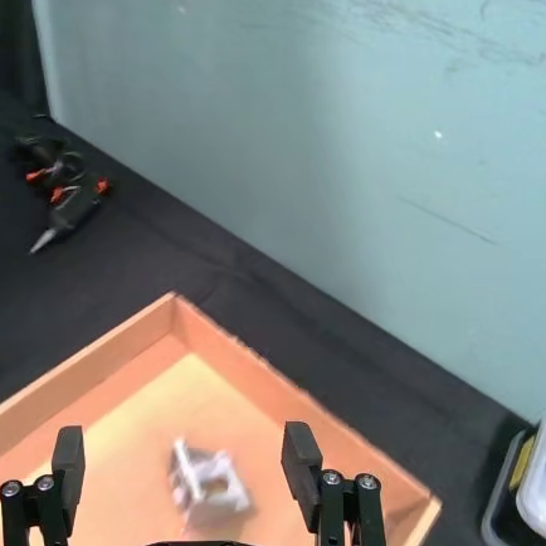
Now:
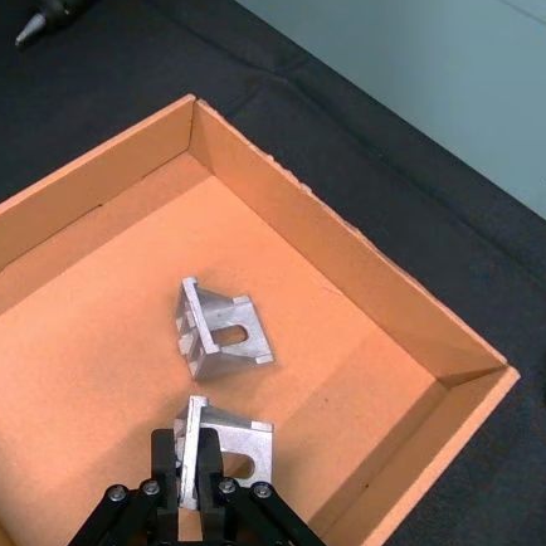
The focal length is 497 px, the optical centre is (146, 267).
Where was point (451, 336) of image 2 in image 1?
[386, 477]
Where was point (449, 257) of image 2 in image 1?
[384, 410]
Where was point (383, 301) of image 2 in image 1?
[332, 450]
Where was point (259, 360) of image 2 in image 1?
[238, 507]
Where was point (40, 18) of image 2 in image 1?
[50, 233]
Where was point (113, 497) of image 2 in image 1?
on the gripper
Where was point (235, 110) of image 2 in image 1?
[205, 297]
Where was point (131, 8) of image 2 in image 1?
[120, 221]
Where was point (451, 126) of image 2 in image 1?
[389, 290]
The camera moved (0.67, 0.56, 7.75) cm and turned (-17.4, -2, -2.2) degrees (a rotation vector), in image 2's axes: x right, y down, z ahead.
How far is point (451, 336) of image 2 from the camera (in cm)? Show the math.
Same point in image 1: (386, 477)
Lens distortion: small
Without the rotation = (386, 477) rotated by (17.4, 2, 2.2) degrees = (383, 325)
Disparity in x = 383 - 451 = -68 px
Pixels from centre = 383 - 146 = 237 px
Depth = (focal length * move right - pixels from centre * move ahead) / disparity = (497 * 0.67 - 237 * 7.75) / (-68) = (332.99 - 1836.75) / (-68) = -1503.76 / (-68) = 22.1 cm
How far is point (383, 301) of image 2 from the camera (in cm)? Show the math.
Same point in image 1: (332, 450)
Lens distortion: small
Without the rotation = (332, 450) rotated by (17.4, 2, 2.2) degrees = (336, 300)
Disparity in x = 336 - 383 = -47 px
Pixels from centre = 336 - 146 = 190 px
Depth = (focal length * move right - pixels from centre * move ahead) / disparity = (497 * 0.67 - 190 * 7.75) / (-47) = (332.99 - 1472.5) / (-47) = -1139.51 / (-47) = 24.2 cm
